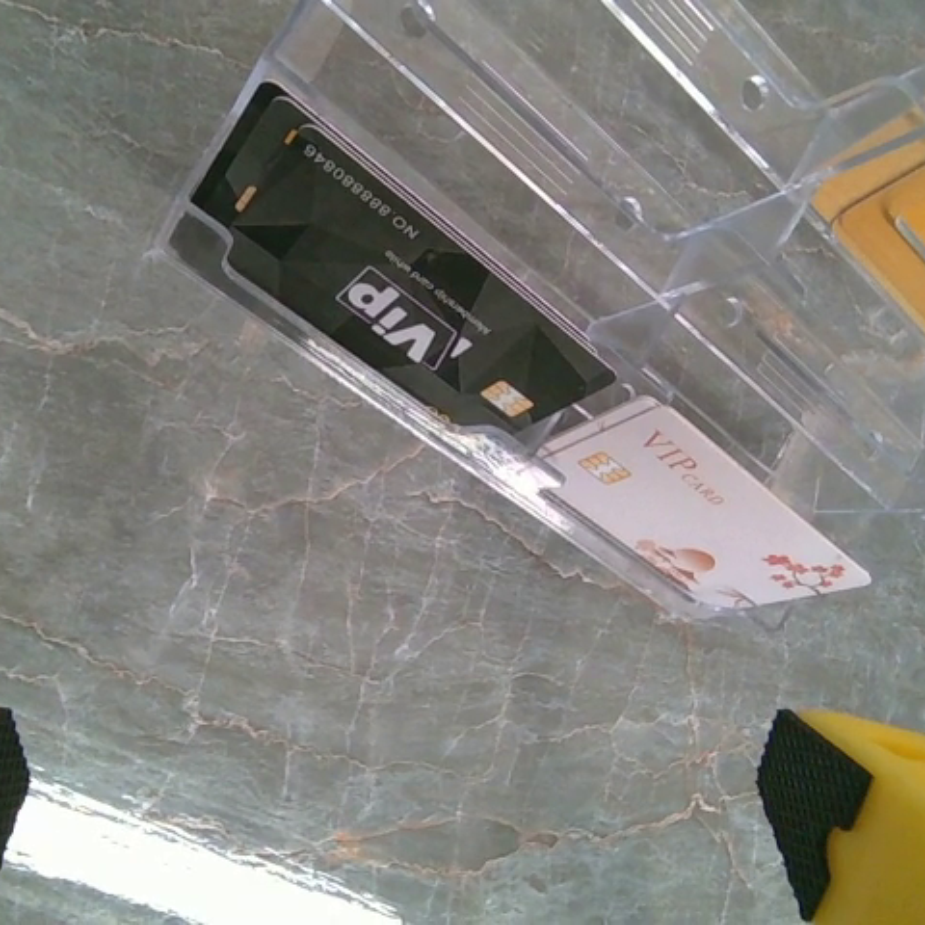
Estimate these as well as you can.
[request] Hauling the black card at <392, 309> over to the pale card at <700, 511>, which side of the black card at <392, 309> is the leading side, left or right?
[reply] Right.
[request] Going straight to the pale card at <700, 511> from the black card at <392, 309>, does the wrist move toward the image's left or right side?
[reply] Right.
